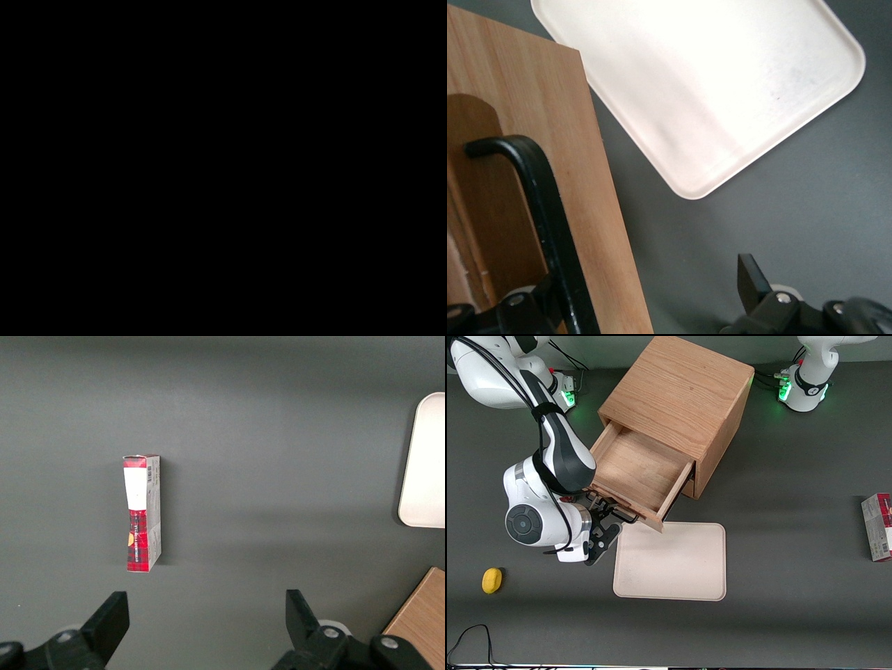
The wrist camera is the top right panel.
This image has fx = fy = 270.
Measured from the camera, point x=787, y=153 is 326 millimeters away.
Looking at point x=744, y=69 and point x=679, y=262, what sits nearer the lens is point x=744, y=69.
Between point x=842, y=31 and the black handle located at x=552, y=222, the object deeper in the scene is point x=842, y=31.
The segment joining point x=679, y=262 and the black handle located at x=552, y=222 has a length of 330 millimeters.
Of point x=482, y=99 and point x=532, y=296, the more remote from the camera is point x=482, y=99.
